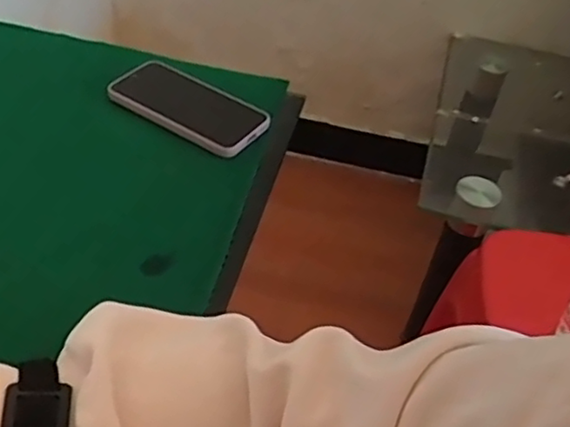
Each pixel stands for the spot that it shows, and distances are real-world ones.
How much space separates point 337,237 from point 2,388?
4.372 feet

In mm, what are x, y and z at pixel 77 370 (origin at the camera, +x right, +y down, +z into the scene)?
(-120, 90, 400)

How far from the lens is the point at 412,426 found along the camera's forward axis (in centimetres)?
34.7

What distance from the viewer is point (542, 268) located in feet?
3.477

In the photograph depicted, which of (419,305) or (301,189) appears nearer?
(419,305)

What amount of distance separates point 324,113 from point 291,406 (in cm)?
140.5

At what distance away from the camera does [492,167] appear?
1.749 m

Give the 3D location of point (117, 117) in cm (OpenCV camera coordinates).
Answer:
(-16.5, -9.5, 68.5)

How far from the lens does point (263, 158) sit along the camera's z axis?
0.665m

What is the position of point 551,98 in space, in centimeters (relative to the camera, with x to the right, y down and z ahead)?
(52.6, -22.7, 135.1)

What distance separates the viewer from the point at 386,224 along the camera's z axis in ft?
5.628

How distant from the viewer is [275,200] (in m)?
1.693

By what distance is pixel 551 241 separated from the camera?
1.031 meters

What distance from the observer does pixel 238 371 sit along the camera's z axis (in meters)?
0.417

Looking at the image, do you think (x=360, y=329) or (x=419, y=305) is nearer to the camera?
(x=419, y=305)

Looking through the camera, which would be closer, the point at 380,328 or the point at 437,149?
the point at 380,328

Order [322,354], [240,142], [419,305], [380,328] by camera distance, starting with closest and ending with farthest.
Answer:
[322,354], [240,142], [419,305], [380,328]

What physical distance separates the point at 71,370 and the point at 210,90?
376 millimetres

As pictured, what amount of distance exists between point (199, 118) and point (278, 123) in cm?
7.8

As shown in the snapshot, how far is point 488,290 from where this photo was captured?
110.1 cm

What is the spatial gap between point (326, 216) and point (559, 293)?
73.3cm

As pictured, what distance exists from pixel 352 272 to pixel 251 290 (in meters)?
0.283

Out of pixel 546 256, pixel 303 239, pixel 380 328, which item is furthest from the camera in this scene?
pixel 303 239
